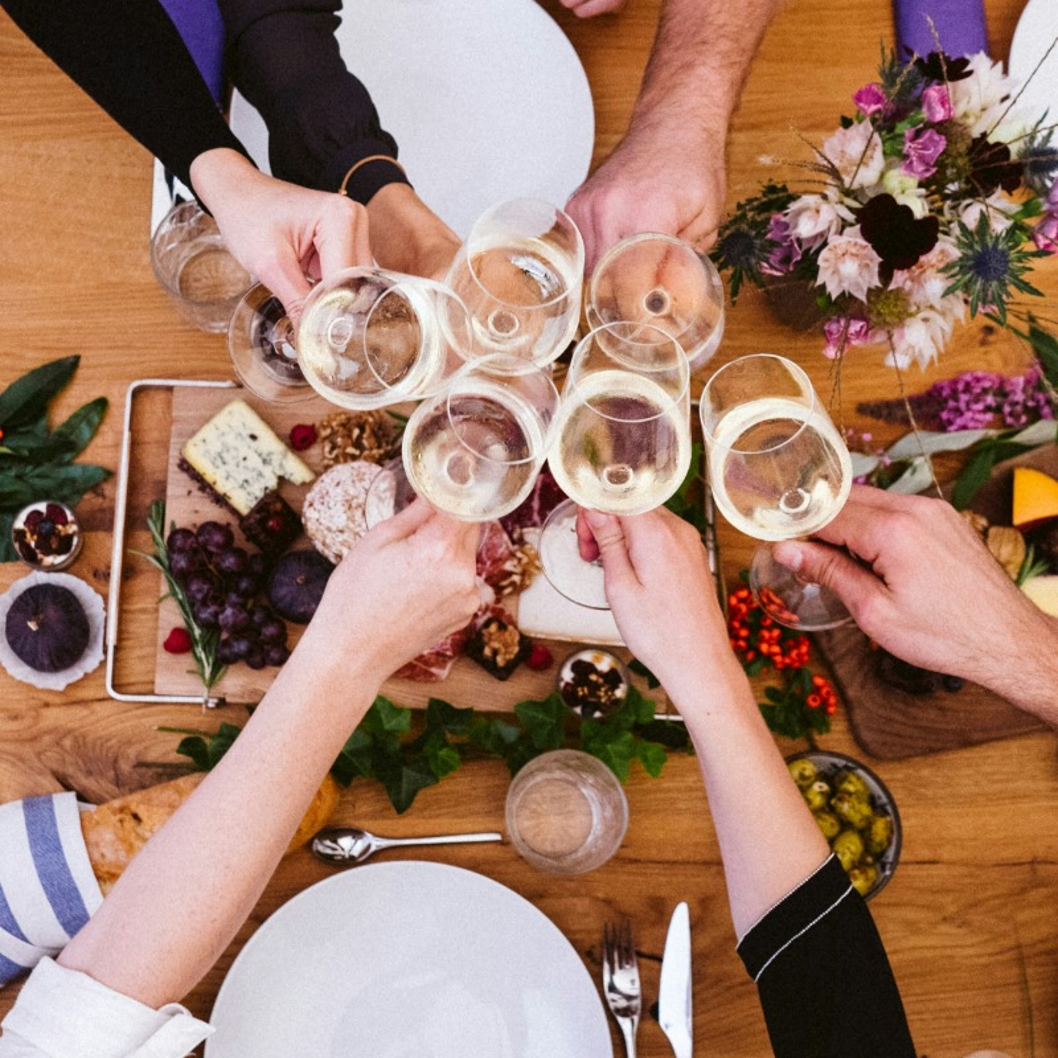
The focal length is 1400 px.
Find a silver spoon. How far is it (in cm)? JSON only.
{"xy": [372, 844], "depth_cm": 94.9}
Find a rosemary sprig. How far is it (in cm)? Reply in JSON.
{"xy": [176, 591], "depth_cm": 95.9}
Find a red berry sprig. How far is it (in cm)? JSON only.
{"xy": [784, 657], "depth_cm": 95.9}
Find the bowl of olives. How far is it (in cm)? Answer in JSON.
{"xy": [852, 815], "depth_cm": 92.7}
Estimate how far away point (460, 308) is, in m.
0.84
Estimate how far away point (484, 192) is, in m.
0.99
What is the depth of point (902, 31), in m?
1.02
